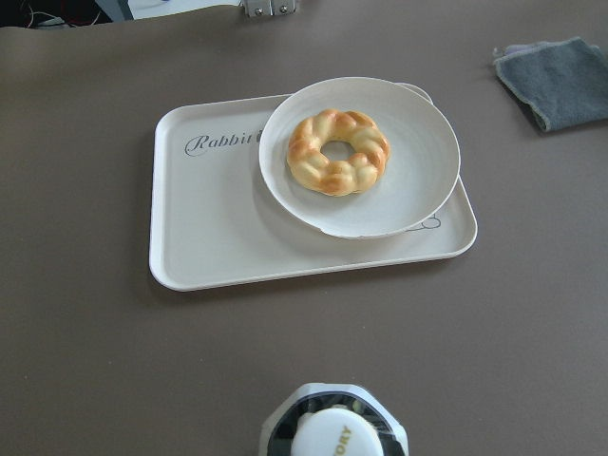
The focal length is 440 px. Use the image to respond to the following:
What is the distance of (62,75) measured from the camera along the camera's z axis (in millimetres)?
544

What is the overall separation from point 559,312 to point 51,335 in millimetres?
445

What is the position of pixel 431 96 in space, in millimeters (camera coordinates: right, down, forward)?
(148, -156, 514)

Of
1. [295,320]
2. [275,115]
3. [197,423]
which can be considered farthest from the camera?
[275,115]

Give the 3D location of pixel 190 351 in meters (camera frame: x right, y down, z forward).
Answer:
(-0.097, 0.104, 0.377)

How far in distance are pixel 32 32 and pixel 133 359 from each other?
480 mm

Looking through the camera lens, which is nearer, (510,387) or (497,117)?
(510,387)

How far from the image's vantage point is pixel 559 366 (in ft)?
1.196

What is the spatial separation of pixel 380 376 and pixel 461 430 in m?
0.072

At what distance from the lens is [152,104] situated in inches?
20.39

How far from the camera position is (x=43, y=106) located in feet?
1.704

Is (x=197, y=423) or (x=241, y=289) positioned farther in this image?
(x=241, y=289)

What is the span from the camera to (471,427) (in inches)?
13.53

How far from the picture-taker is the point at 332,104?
0.497 m

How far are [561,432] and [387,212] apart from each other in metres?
0.231

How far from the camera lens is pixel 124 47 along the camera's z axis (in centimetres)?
56.7

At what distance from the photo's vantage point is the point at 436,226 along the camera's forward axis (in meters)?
0.428

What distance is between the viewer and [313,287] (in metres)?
0.403

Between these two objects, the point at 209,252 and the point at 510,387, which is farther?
the point at 209,252

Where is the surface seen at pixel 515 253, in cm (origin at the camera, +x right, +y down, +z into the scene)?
(19.8, 2.1, 41.5)

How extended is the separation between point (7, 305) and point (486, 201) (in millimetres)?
466

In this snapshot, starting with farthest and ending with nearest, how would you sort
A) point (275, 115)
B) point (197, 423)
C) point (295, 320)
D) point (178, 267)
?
point (275, 115) > point (178, 267) > point (295, 320) > point (197, 423)

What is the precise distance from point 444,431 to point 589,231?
24.1cm
